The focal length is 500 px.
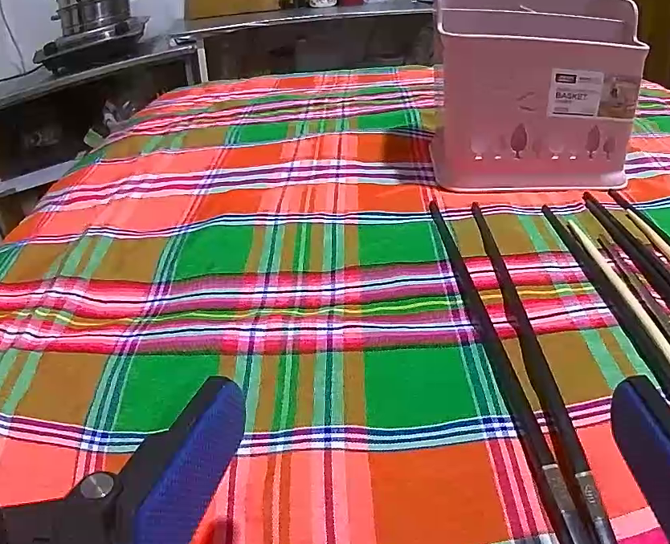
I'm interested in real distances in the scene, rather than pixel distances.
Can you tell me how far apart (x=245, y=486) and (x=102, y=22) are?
146.2 cm

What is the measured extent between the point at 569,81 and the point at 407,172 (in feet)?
0.449

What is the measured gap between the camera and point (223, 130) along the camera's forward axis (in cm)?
45.6

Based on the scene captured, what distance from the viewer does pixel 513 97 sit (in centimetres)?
29.3

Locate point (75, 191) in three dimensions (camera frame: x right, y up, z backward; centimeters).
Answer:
(-22.8, 6.5, -38.4)

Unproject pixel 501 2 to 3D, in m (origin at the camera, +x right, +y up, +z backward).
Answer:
(0.124, 0.213, -0.331)

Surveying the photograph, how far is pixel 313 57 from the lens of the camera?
5.356ft

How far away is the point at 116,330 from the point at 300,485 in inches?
5.23

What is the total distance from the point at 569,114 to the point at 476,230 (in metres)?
0.109

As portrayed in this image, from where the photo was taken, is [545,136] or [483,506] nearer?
[483,506]

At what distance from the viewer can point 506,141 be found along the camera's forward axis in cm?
31.3

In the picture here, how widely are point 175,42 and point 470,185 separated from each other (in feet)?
3.829

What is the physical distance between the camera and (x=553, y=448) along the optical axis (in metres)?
0.161

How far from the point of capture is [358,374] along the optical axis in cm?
20.5

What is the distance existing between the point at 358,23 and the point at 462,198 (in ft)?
5.066

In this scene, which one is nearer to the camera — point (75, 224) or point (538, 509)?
point (538, 509)

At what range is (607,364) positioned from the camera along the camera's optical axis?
0.622 feet

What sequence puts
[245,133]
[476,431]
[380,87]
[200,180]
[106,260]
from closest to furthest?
[476,431] < [106,260] < [200,180] < [245,133] < [380,87]

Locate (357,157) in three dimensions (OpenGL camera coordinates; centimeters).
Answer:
(1.7, 8.9, -38.1)

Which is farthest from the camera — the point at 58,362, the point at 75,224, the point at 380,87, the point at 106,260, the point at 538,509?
the point at 380,87

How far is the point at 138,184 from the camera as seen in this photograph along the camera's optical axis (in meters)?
0.377

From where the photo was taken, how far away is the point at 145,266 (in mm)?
285
